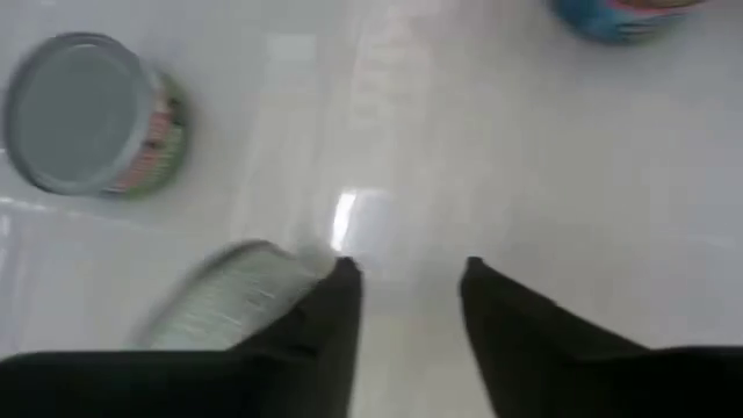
### to point at the green-labelled tuna tin @ (94, 129) how must the gripper move in left right and up down
I need it in centimetres. Say it as you would aloud.
fifteen centimetres to the left; three centimetres up

### Give me the range from the camera to the green-labelled tuna tin @ (94, 129). I need it in centimetres. Say it as you would aloud.
eighteen centimetres

